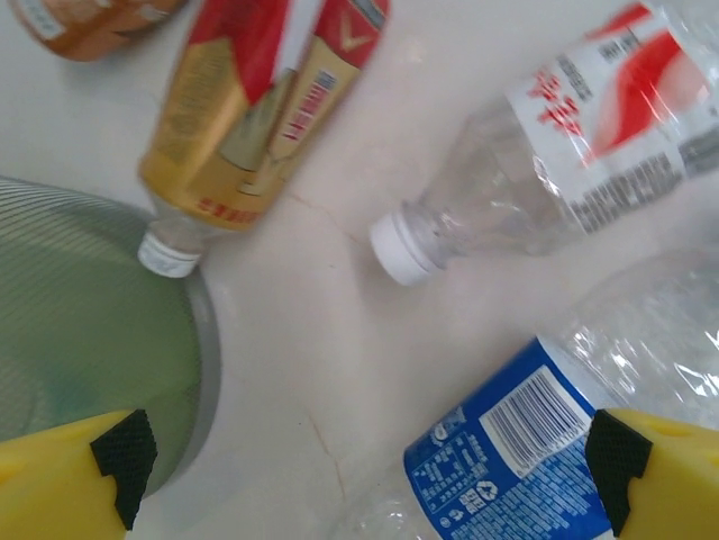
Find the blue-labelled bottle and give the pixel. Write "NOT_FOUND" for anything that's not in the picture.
[511, 444]
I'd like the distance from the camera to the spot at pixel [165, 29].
roughly 0.293 m
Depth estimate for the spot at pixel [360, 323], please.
roughly 0.237 m
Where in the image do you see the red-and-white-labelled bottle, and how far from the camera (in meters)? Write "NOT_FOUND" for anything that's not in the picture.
[551, 169], 0.138 m
